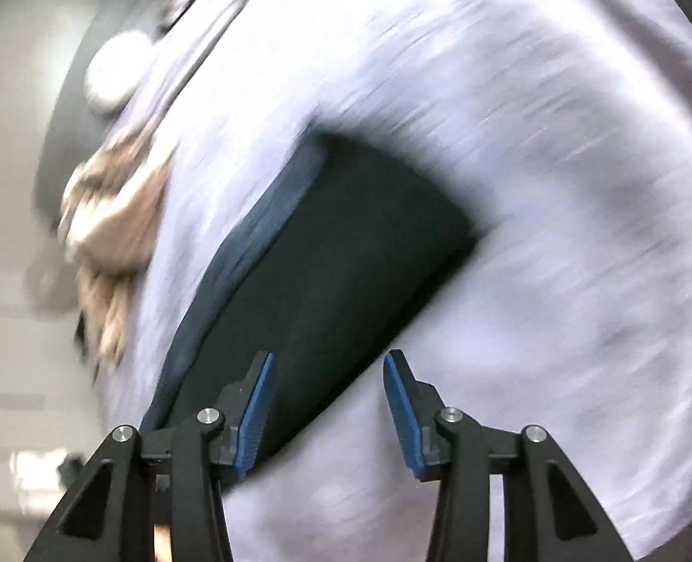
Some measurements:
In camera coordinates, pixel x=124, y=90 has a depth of 33.3 inches.
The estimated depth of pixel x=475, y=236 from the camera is 5.1 inches.
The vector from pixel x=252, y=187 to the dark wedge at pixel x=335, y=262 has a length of 5.0 inches.
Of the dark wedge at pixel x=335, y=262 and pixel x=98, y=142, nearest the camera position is the dark wedge at pixel x=335, y=262.
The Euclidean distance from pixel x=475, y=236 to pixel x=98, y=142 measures 71.3 inches.
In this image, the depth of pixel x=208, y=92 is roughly 13.4 inches.
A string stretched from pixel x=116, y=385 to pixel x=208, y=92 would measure 27.7 inches.
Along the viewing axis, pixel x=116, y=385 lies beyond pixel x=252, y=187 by 12.8 inches.
